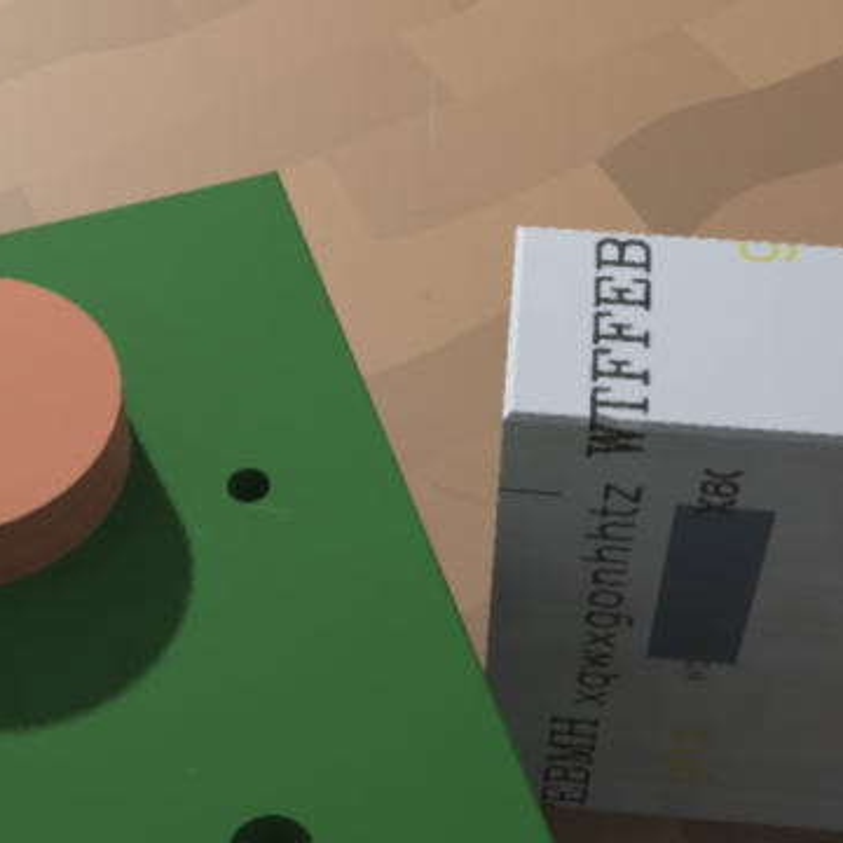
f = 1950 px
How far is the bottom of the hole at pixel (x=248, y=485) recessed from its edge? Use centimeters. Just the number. 0.6
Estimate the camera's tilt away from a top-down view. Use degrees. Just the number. 38
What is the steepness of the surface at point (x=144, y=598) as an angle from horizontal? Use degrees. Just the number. 0
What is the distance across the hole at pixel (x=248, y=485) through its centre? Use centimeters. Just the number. 0.5
